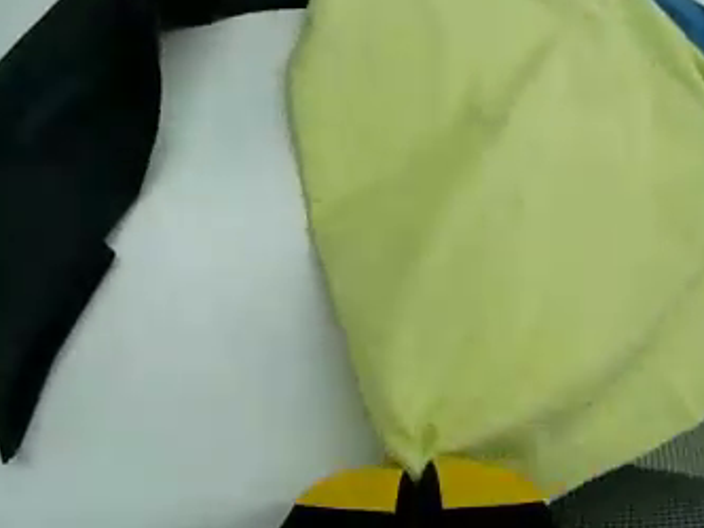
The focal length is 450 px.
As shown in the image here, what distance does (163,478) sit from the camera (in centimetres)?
16.4

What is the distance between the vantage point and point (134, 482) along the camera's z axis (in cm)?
16.1

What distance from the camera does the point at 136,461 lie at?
0.541ft

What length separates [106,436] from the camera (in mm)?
167

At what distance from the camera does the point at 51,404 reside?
0.17m
